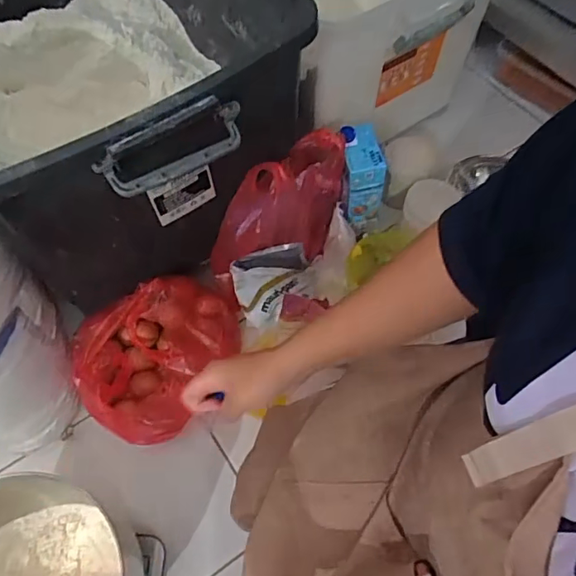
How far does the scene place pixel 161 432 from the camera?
750 mm

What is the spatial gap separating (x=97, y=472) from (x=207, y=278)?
33.9cm

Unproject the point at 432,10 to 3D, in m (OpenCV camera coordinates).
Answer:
(0.215, -0.413, 0.767)

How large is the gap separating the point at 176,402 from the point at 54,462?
20.1 centimetres

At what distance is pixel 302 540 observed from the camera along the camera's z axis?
56.6 cm

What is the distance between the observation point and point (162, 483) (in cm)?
80.2

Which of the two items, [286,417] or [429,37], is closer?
[286,417]

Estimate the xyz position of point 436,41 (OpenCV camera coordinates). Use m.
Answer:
(0.247, -0.409, 0.856)

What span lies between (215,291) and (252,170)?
24.0 cm

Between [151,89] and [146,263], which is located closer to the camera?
[146,263]

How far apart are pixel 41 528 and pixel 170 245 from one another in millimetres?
417

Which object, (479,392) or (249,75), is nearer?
(479,392)

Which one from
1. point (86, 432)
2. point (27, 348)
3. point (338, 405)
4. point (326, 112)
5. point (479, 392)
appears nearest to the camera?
point (479, 392)

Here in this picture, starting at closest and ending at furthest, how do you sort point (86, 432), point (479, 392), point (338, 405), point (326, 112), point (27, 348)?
point (479, 392) < point (338, 405) < point (27, 348) < point (86, 432) < point (326, 112)

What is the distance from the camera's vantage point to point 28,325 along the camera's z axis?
70.9cm

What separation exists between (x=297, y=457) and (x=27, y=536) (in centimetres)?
36.1

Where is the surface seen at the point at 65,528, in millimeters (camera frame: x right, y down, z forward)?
(-279, 301, 646)

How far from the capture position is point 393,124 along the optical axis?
1023mm

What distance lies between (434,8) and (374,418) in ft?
1.989

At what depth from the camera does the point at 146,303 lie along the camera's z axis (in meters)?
0.776

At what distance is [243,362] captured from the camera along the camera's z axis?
504 millimetres

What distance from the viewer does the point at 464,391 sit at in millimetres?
490

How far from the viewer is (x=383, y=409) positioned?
1.770 feet
